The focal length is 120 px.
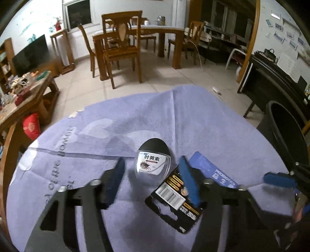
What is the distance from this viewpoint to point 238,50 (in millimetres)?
1831

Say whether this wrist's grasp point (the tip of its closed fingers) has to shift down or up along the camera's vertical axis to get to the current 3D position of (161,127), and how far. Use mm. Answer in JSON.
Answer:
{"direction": "up", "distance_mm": 38}

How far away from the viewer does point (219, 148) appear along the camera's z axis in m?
0.15

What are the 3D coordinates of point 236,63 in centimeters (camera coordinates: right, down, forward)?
(259.2, -204.3, 257.9)

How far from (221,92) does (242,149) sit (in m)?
1.90

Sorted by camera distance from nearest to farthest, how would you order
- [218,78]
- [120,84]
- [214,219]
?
1. [214,219]
2. [120,84]
3. [218,78]

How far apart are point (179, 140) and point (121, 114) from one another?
0.09m

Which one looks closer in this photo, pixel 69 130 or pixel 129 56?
pixel 69 130

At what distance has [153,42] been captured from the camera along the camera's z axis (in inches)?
104.62

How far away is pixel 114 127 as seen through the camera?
0.16 meters

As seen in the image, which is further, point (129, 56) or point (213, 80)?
point (213, 80)

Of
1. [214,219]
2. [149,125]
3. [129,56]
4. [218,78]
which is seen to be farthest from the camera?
[218,78]

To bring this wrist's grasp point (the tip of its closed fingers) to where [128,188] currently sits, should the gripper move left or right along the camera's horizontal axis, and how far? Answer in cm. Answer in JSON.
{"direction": "left", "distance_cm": 2.6}

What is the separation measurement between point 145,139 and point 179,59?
2214mm

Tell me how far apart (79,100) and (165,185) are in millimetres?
1669

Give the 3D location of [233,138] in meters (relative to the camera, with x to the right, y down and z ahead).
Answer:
(0.126, 0.013, 0.156)

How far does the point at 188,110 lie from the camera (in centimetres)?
19.0

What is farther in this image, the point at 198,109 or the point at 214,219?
the point at 198,109

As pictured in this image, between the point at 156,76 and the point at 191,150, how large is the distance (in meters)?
1.85

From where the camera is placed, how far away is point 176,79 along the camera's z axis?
5.714ft

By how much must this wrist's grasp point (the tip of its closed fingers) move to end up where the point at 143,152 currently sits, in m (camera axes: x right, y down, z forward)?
(-0.010, -0.010, 0.000)

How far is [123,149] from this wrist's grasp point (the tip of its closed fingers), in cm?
4.1

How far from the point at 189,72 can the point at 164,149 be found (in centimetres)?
223.4

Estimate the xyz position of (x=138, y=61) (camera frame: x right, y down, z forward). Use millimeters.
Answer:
(-195, -914, 1418)

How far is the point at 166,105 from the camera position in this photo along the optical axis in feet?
0.63

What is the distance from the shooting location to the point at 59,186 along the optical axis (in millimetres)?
107

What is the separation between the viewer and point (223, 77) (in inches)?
78.81
